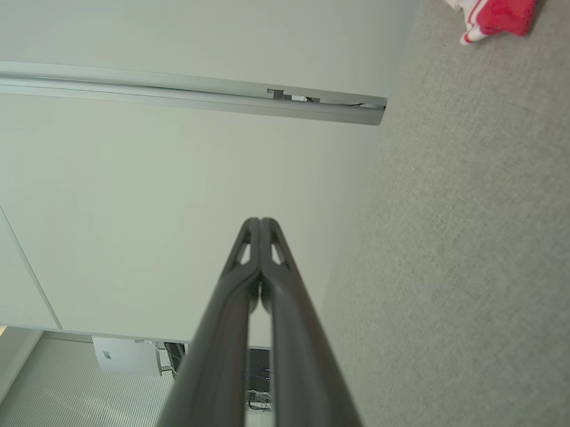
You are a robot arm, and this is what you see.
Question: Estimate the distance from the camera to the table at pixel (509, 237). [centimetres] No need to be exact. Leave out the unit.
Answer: 16

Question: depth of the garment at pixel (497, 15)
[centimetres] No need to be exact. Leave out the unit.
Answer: 16

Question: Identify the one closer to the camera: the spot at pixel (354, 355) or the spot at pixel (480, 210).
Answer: spot at pixel (480, 210)

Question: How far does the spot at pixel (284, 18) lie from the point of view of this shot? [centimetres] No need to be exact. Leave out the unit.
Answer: 54

